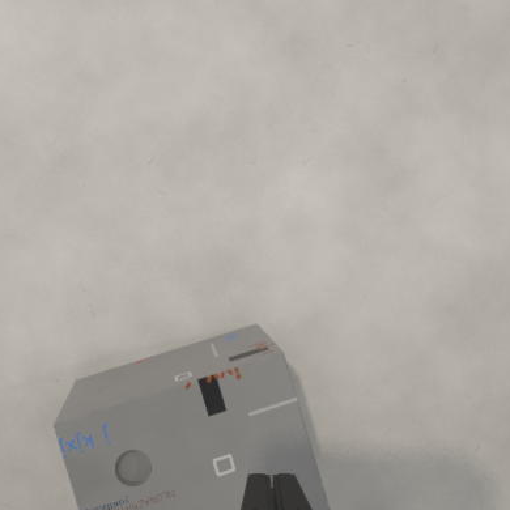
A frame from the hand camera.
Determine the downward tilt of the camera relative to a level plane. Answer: 80 deg
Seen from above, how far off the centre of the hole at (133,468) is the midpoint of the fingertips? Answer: 4.0 centimetres
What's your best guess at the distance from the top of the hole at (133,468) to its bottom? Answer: 0.4 centimetres
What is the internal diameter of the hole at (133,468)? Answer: 1.2 centimetres
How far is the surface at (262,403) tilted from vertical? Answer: 90 deg
